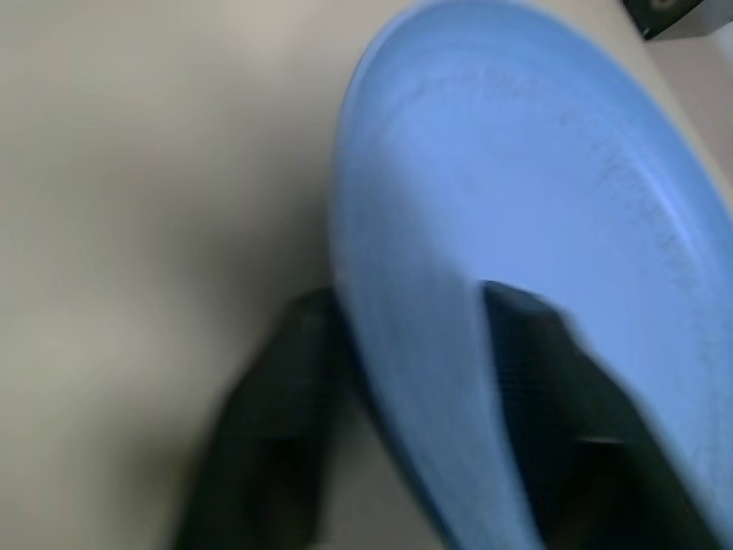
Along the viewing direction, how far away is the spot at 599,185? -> approx. 19 cm
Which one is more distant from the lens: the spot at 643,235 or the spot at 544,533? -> the spot at 643,235
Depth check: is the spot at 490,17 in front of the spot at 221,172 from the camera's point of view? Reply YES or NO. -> NO
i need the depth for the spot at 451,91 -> approx. 15 cm
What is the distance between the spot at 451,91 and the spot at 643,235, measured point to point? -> approx. 11 cm
